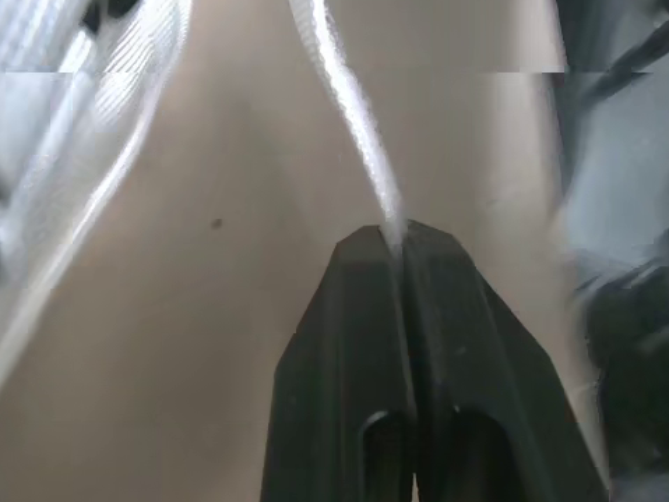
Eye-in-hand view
The distance from the camera to the spot at x=235, y=70 is one hundred forty-five millimetres.
The image puts the spot at x=224, y=333 at a depth of one hundred fourteen millimetres.
From where the picture was taken, the spot at x=231, y=75 is about one hundred forty-three millimetres away.
From the viewpoint of this photo, the spot at x=528, y=186 is one hundred eighty-seven millimetres away.
Of the two, the spot at x=80, y=237 and the spot at x=555, y=190, the farther is the spot at x=555, y=190.
The camera is separated from the spot at x=469, y=42 by two hundred eight millimetres.
